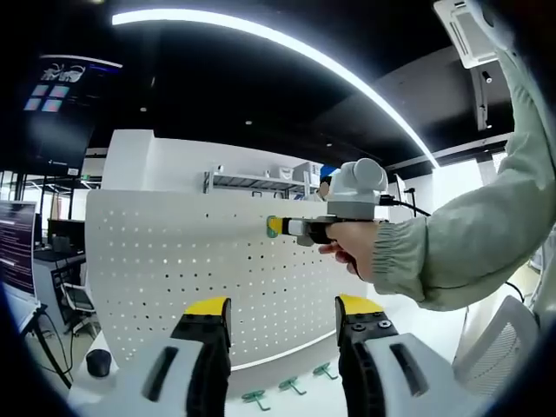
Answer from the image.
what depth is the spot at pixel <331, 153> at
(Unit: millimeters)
3631 millimeters
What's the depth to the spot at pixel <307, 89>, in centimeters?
204.2 centimeters
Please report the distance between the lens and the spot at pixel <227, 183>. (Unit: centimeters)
268.1 centimeters
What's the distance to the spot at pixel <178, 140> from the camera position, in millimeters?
2451 millimeters
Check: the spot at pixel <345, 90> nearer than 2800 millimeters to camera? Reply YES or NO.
YES
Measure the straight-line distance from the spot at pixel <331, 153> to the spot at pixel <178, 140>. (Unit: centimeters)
294.3 centimeters
